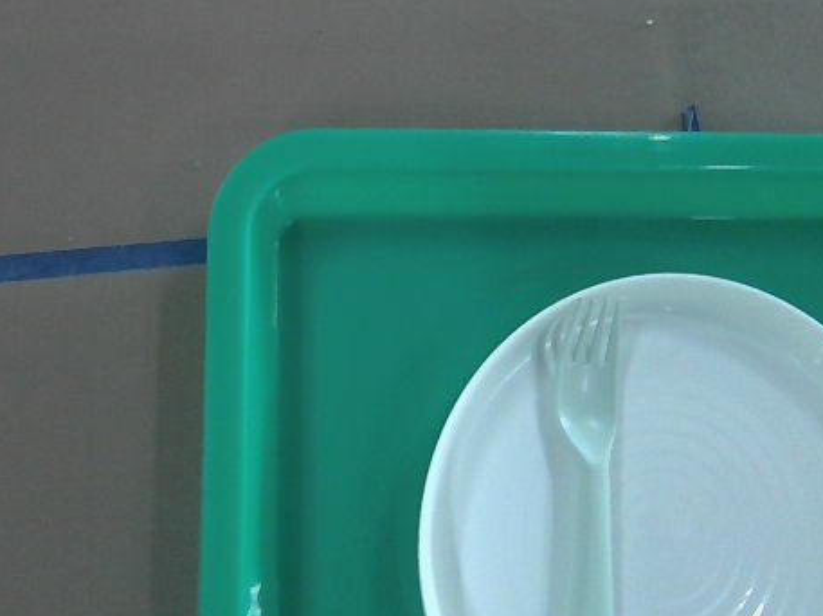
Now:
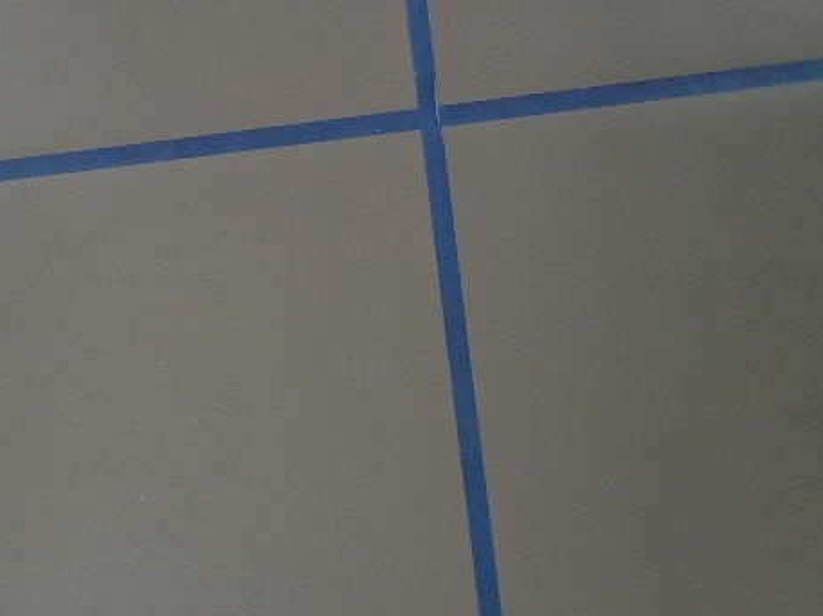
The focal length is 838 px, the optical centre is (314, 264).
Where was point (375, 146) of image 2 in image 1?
out of view
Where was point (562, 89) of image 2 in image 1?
out of view
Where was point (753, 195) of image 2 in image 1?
[29, 412]
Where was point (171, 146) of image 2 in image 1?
out of view
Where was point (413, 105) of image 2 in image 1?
out of view
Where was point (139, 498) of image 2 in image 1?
out of view
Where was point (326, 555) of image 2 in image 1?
out of view
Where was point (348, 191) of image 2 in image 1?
out of view
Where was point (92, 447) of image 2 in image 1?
out of view
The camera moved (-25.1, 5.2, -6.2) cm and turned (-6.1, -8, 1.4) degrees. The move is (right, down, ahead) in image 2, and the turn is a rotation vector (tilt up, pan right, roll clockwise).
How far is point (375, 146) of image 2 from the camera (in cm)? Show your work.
Match in image 1: out of view, so can't triangulate
Depth by eye ≈ 38.1 cm
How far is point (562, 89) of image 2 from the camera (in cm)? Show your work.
Match in image 1: out of view, so can't triangulate
Depth by eye ≈ 37.7 cm
